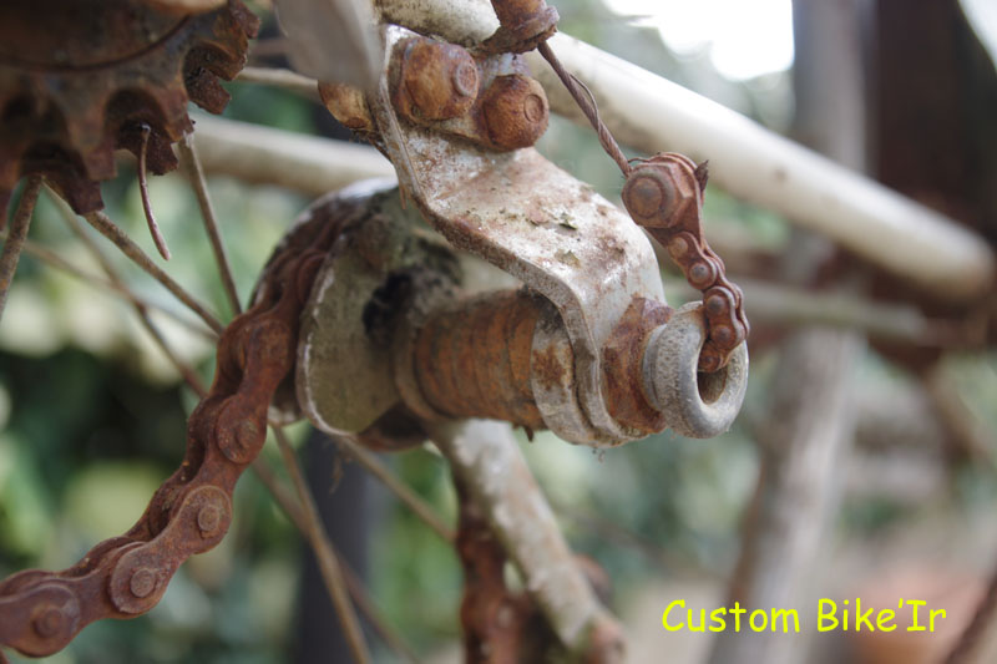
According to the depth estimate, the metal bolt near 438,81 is 20.8 centimetres from the camera.
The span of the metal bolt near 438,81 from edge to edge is 1.2 centimetres.
